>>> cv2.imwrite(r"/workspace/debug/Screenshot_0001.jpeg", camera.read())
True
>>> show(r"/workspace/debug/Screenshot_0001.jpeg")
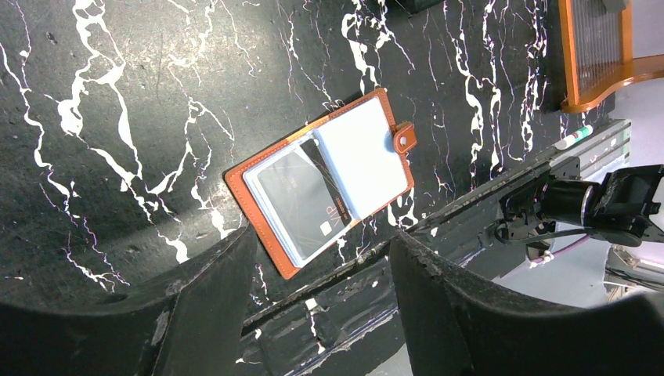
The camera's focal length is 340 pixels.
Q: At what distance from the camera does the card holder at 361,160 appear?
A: 0.298 metres
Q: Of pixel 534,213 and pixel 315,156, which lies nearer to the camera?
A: pixel 315,156
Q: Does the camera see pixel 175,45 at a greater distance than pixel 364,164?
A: no
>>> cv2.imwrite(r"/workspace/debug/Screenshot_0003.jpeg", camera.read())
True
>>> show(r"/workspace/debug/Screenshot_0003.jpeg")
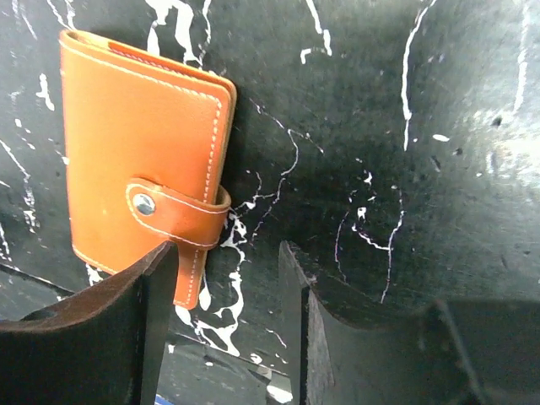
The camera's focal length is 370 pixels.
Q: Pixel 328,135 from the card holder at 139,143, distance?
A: 0.070 metres
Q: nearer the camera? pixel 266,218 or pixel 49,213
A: pixel 266,218
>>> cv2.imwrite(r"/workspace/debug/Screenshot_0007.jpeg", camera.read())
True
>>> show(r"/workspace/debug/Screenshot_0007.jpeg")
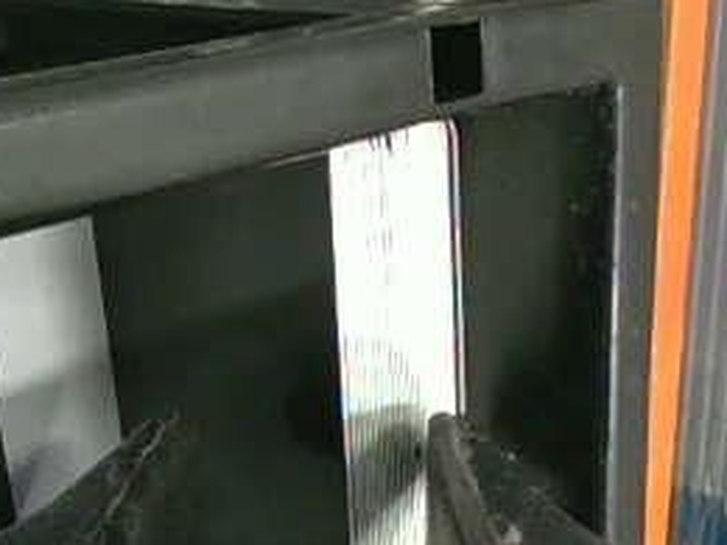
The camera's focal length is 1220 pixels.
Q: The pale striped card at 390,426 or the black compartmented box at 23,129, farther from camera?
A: the pale striped card
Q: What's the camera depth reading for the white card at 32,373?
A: 0.162 metres
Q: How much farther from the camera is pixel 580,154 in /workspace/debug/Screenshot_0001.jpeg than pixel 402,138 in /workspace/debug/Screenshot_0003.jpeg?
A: 0.427 metres
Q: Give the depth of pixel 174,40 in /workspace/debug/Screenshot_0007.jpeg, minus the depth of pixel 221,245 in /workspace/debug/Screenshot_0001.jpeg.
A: 0.021 metres
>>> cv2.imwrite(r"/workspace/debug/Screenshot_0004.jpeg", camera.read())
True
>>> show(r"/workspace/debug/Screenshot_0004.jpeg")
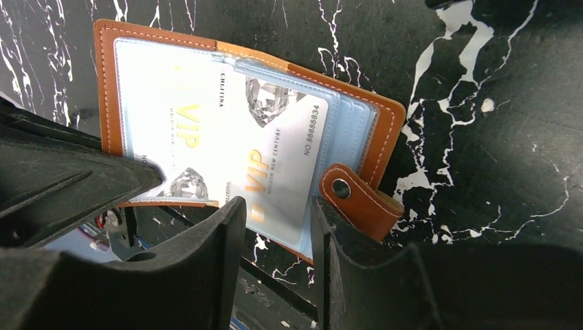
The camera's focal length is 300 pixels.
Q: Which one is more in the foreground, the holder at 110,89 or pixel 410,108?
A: pixel 410,108
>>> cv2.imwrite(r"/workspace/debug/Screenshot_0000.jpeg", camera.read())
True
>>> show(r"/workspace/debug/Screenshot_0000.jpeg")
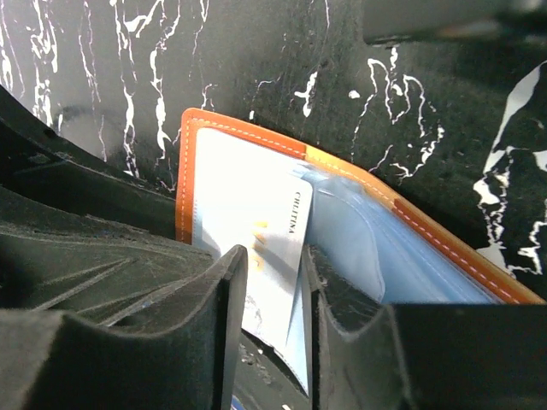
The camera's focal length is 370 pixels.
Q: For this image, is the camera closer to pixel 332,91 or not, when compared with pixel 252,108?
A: yes
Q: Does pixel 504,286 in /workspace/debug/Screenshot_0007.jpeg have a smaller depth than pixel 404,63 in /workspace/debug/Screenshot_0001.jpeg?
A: yes
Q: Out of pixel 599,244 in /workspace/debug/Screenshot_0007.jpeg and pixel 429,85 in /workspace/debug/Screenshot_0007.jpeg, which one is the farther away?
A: pixel 599,244 in /workspace/debug/Screenshot_0007.jpeg
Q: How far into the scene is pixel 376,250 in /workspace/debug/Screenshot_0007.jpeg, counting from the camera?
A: 0.135 metres
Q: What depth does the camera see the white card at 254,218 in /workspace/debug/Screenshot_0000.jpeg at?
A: 0.155 metres
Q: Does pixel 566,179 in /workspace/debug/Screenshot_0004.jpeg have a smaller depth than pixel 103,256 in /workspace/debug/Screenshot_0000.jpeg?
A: yes
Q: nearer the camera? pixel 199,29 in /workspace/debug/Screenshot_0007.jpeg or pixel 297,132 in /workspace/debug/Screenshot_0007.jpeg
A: pixel 297,132 in /workspace/debug/Screenshot_0007.jpeg
